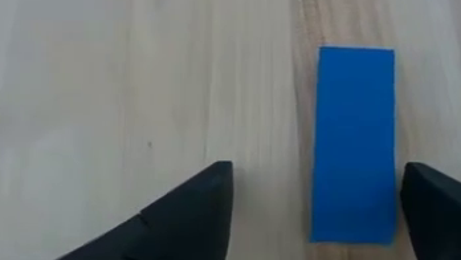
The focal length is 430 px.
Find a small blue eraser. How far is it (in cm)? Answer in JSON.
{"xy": [354, 142], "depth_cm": 11.0}
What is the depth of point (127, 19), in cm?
12.7
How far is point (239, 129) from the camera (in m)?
0.117
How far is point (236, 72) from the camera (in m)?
0.122
